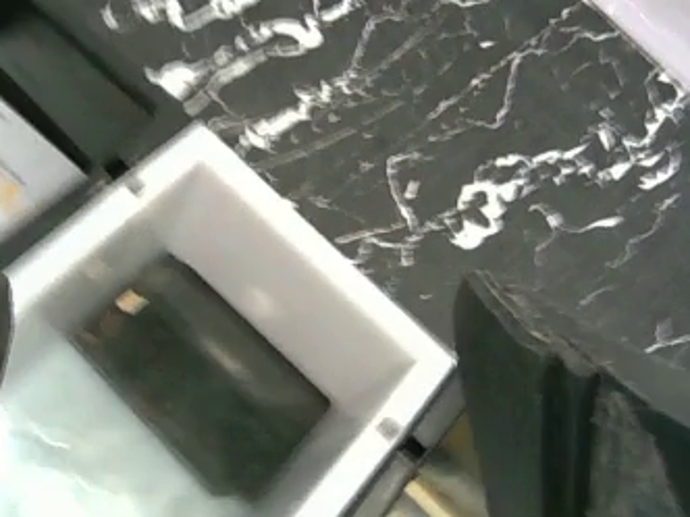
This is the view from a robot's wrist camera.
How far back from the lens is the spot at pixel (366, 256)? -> 368 millimeters
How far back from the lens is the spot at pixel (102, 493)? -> 291 millimeters
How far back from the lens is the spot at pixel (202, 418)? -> 310 millimeters
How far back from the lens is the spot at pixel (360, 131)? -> 394 millimeters
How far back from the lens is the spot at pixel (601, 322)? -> 400 millimeters
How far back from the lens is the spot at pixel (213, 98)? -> 371 millimeters
